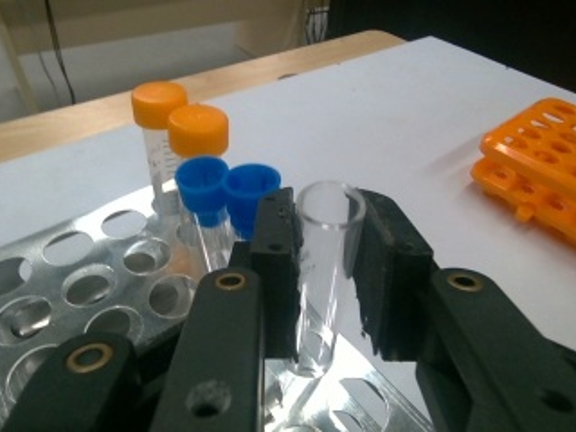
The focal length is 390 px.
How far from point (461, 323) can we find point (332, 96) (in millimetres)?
393

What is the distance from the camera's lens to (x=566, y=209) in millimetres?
278

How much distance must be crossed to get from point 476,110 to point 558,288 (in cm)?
23.5

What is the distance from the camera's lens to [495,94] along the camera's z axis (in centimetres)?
45.6

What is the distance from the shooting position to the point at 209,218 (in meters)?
0.103

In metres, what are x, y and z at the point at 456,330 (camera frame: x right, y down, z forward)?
(0.027, 0.018, 0.063)

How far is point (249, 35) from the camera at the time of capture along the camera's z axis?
210.8cm

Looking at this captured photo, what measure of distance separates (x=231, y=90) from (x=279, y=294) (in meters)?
0.420

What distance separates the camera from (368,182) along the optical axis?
322 millimetres

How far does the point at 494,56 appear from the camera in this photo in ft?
3.662

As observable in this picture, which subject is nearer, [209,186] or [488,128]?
[209,186]

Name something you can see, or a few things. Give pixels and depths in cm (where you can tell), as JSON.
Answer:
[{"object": "metal rack", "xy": [36, 297], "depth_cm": 13.8}, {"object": "clear open tube", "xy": [330, 224]}]

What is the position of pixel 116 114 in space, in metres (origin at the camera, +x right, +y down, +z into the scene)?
(-0.181, -0.107, 0.407)

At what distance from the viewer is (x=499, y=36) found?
108.6cm

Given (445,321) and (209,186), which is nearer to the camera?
(445,321)

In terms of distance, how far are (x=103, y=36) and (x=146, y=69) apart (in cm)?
59.5

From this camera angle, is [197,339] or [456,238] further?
[456,238]

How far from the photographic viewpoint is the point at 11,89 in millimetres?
1756
